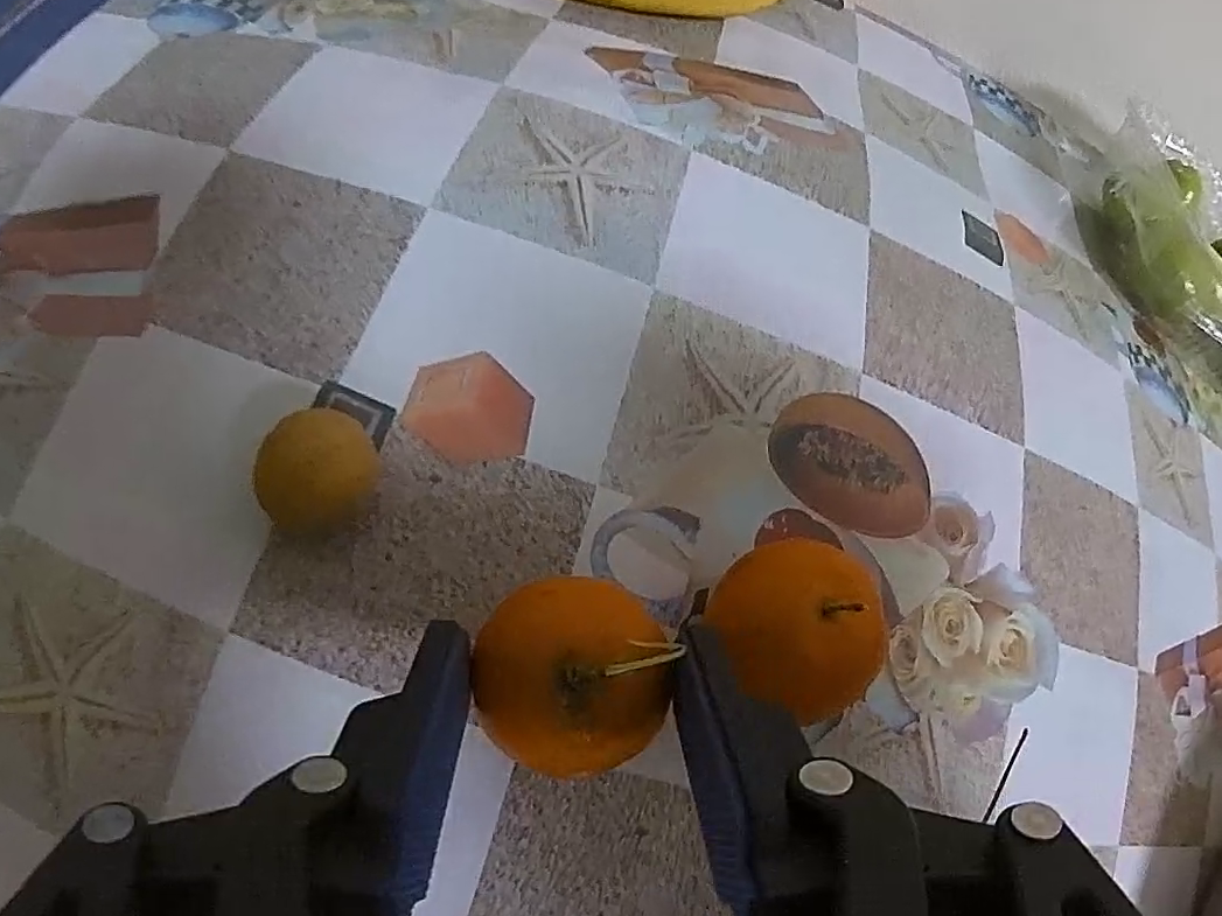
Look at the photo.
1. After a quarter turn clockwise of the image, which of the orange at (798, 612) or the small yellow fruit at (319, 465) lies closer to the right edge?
The small yellow fruit.
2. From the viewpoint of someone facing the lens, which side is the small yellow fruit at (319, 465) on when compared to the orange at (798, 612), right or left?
Right.
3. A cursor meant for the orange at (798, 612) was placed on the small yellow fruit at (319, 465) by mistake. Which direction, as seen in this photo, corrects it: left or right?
Right.
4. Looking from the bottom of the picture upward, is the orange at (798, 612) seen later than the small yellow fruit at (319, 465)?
No.
